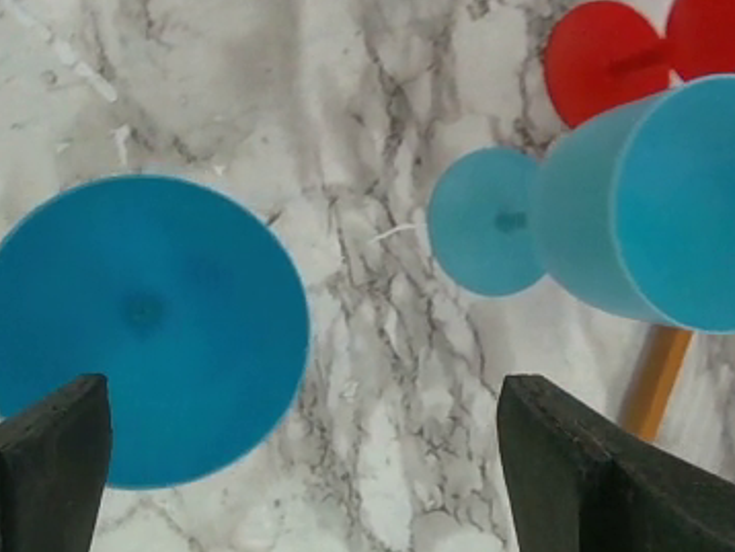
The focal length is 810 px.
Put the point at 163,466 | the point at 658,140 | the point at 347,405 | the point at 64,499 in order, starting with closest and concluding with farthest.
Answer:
1. the point at 64,499
2. the point at 163,466
3. the point at 658,140
4. the point at 347,405

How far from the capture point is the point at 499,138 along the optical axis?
412 millimetres

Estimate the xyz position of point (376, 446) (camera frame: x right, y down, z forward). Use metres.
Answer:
(0.004, 0.084, 0.398)

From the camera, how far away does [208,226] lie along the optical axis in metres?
0.235

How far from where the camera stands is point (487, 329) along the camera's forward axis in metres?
0.413

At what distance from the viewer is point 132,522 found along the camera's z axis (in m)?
0.365

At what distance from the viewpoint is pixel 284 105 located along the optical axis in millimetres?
380

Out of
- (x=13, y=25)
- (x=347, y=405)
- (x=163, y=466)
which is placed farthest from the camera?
(x=347, y=405)

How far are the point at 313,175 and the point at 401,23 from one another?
0.285 feet

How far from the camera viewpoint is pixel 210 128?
1.217 ft

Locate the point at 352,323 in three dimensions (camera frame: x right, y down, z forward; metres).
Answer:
(-0.008, 0.023, 0.393)

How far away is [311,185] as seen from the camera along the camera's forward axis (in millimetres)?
385

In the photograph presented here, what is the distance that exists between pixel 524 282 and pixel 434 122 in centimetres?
9.3

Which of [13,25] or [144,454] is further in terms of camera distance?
[13,25]

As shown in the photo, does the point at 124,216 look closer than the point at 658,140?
Yes

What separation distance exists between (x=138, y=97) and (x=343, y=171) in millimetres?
100

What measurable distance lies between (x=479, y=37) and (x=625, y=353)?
0.183 m

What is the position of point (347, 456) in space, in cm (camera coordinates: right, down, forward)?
(-1.0, 8.8, 39.4)

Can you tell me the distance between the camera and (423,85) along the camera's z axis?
0.400 m

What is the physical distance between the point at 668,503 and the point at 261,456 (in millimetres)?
314

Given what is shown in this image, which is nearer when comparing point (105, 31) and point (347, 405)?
point (105, 31)

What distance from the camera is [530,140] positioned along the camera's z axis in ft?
1.369

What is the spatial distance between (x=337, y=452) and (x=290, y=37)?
0.653 ft
